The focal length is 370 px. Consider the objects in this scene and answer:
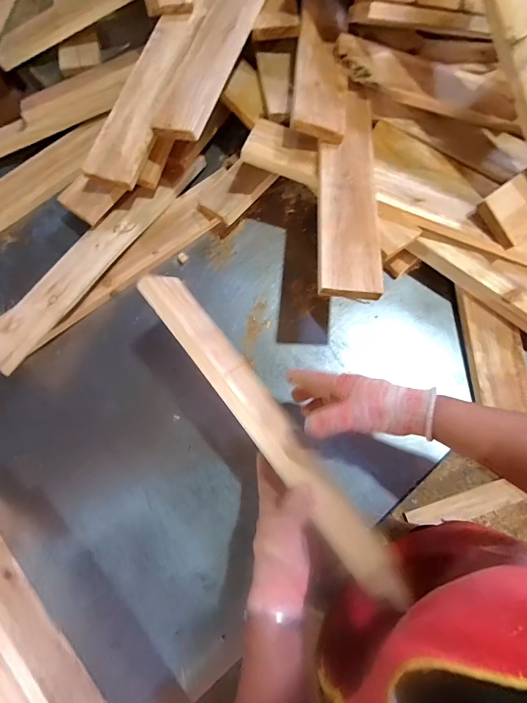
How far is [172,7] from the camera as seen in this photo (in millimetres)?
651

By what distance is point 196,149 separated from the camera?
0.688 m

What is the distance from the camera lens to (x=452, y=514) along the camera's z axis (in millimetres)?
1230

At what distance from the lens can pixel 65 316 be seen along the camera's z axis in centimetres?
61.4

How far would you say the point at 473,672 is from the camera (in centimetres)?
19.4

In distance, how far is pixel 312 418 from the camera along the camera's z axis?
1.327ft

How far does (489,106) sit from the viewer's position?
0.616 m

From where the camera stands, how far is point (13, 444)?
597 mm

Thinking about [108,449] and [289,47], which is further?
[289,47]

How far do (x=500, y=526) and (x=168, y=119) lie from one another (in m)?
1.486

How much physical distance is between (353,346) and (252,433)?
27.7 cm

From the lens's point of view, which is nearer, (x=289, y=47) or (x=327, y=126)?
(x=327, y=126)

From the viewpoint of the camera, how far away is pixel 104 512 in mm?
571

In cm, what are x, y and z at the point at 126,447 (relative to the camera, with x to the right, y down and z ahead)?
(-22.0, 15.5, 59.1)

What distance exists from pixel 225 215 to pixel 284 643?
0.598 meters

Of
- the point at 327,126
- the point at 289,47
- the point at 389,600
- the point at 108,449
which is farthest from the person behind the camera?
the point at 289,47

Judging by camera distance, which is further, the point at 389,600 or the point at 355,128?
the point at 355,128

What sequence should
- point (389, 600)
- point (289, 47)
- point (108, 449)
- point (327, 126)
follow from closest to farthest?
1. point (389, 600)
2. point (327, 126)
3. point (108, 449)
4. point (289, 47)

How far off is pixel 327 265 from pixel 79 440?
473mm

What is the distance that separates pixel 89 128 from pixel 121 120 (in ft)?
0.582

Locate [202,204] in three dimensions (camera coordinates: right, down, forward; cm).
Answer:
(-10.7, -25.9, 64.9)

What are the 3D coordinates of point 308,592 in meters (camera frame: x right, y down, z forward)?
(0.050, 0.263, 0.398)

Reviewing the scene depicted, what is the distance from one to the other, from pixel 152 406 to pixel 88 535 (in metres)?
0.215
